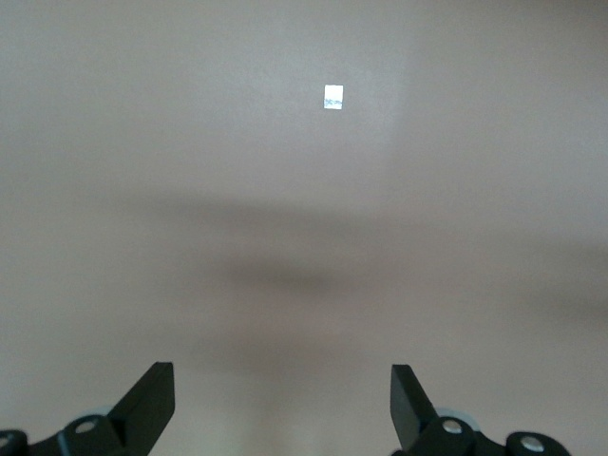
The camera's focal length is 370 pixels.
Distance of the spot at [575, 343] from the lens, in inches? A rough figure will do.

Maybe 24in.

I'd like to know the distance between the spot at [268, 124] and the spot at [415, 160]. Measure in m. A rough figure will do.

Estimated: 0.21m.

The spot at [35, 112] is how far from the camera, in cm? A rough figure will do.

It's 48cm away.

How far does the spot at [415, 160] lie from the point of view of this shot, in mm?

I'd estimate 519mm.

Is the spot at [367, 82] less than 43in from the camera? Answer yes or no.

yes

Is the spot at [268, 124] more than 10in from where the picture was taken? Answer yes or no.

yes

